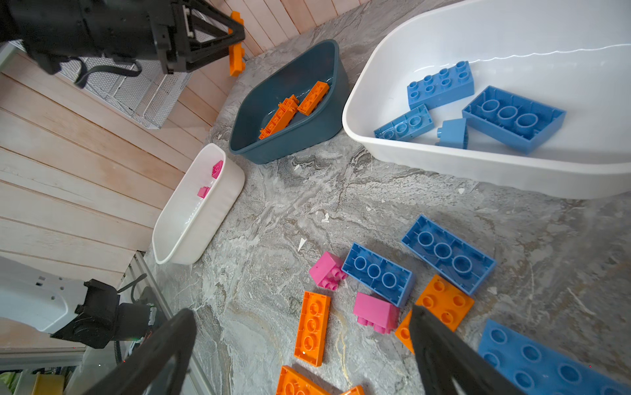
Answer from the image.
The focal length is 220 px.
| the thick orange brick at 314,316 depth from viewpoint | 252 mm |
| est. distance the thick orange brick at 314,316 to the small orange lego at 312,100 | 339 mm |
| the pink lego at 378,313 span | 39 mm |
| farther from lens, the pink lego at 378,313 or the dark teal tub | the dark teal tub |
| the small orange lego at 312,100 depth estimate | 418 mm |
